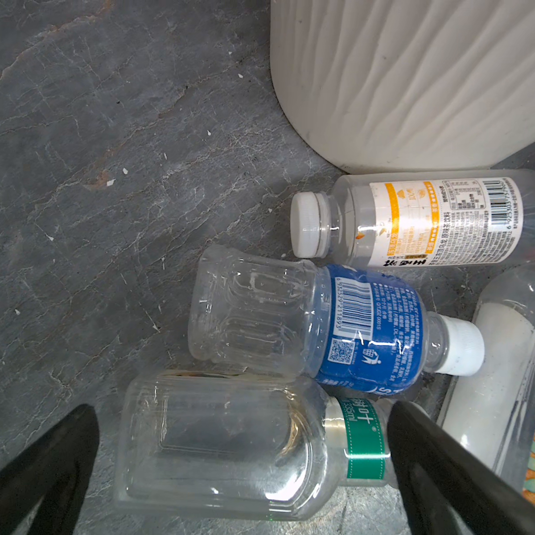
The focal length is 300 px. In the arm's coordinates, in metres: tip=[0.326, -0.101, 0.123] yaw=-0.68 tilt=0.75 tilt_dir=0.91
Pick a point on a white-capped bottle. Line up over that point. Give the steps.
White-capped bottle: at (430, 218)
Where the gripper would land: (243, 398)
Gap right in the image ≈ 0.105 m
Gap up in the image ≈ 0.086 m
Image right, in the arm's axes = (cos(yaw), sin(yaw)) = (cos(-0.68), sin(-0.68)) = (0.778, -0.629)
Image up, in the arm's axes = (-sin(yaw), cos(yaw)) = (0.629, 0.778)
Move = gap right × image right + gap up × image up = 0.105 × (0.778, -0.629) + 0.086 × (0.629, 0.778) = (0.136, 0.001) m
New position = tip + move = (0.326, -0.101) + (0.136, 0.001) = (0.462, -0.100) m
Length of the move = √(0.136² + 0.001²) = 0.136 m
Lined up before the move (within 0.02 m)? 0.136 ≥ 0.02, so no
